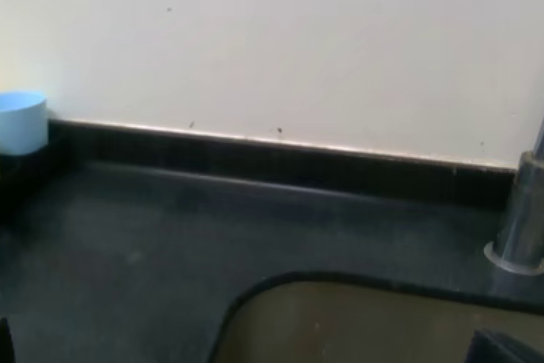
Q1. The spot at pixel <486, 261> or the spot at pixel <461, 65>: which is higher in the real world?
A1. The spot at pixel <461, 65>

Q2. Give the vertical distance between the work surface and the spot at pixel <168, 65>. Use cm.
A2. Approx. 12.0 cm

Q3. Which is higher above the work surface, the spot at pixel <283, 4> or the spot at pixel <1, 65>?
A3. The spot at pixel <283, 4>

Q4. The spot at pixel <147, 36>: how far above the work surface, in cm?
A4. Approx. 14.9 cm

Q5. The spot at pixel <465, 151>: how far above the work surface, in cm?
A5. Approx. 5.8 cm

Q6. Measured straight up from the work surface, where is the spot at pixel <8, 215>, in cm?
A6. Approx. 0.0 cm

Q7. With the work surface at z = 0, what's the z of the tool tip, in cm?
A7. Approx. 17.1 cm

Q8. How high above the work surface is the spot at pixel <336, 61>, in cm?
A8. Approx. 13.5 cm

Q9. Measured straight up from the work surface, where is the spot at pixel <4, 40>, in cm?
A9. Approx. 13.6 cm

